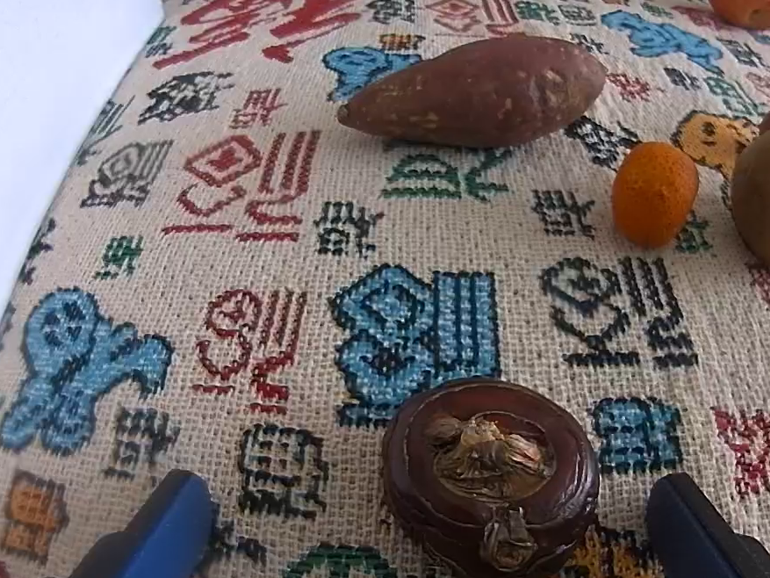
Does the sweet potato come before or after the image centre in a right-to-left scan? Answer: Before.
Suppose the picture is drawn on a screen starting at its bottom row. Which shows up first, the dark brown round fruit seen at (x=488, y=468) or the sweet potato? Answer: The dark brown round fruit.
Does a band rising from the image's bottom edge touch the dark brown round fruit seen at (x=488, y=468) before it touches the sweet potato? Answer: Yes.
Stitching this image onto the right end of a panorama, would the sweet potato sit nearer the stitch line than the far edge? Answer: No.
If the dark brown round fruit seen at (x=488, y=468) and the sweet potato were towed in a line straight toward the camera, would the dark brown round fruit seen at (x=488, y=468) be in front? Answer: Yes.
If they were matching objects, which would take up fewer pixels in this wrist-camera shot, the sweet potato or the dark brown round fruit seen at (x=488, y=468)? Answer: The sweet potato.
